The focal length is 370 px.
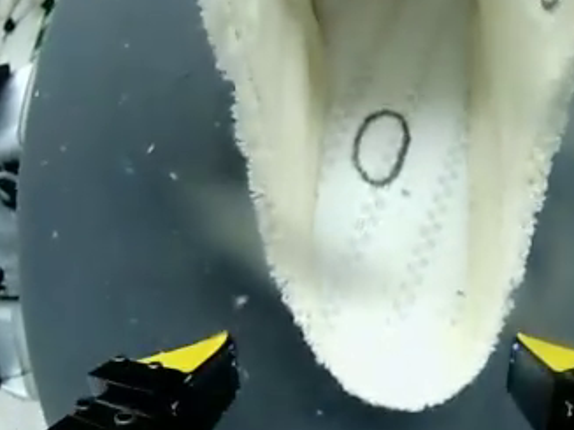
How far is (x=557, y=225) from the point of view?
0.139 m

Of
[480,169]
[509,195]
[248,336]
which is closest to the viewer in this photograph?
[509,195]

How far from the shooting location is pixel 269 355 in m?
0.149

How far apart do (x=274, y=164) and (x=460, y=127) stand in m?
0.089

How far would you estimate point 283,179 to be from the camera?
0.327 feet

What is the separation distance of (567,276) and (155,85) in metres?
0.219

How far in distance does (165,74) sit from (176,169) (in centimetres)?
4.9

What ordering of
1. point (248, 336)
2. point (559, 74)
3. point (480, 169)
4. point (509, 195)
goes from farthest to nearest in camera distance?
point (248, 336)
point (480, 169)
point (509, 195)
point (559, 74)

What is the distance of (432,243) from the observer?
0.438ft

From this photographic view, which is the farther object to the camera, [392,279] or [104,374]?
[392,279]

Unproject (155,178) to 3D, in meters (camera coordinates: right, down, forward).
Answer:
(-0.061, -0.016, 0.162)

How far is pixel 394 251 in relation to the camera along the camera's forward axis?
136mm

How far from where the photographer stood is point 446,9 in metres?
0.145

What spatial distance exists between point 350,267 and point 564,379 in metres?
0.088

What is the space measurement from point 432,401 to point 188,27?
193 millimetres

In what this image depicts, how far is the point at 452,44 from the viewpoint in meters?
0.143

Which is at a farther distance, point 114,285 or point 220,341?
point 114,285

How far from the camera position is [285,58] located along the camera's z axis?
10.2cm

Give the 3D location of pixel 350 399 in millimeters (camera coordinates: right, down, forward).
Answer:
(23, 78, 143)

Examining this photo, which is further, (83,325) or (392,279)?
(83,325)

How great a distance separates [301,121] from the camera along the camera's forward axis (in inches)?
4.71

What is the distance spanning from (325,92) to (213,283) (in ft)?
0.300

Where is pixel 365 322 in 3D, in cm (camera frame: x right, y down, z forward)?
(2.8, 4.0, 13.3)
